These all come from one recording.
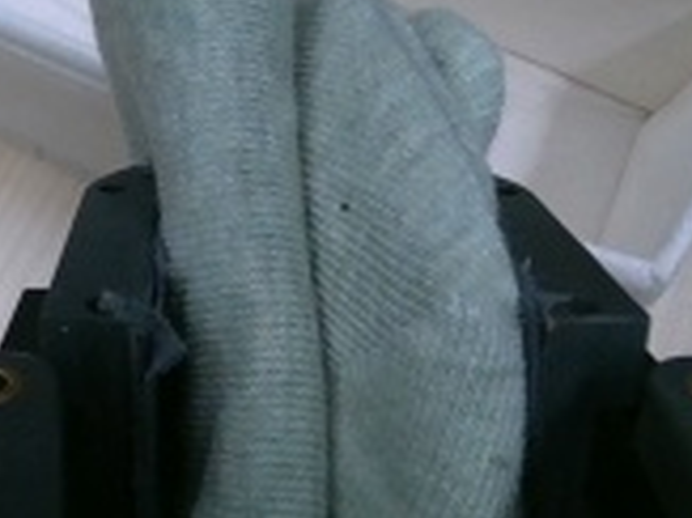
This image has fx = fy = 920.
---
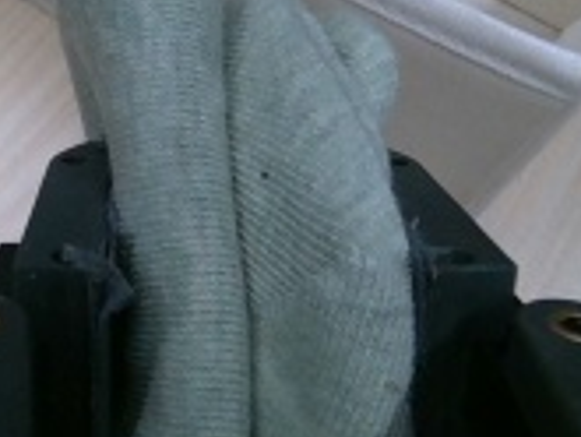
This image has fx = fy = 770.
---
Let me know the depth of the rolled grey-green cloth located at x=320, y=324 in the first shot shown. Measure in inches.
3.4 inches
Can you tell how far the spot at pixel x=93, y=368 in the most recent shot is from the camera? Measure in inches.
3.0 inches
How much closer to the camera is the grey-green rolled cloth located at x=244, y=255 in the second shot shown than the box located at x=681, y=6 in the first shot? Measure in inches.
6.8 inches
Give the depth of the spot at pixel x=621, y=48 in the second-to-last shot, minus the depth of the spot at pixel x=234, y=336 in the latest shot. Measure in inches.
8.1 inches
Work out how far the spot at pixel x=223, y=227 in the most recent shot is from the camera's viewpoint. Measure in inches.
3.3 inches
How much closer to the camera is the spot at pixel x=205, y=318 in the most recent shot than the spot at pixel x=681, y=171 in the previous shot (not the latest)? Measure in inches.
5.9 inches
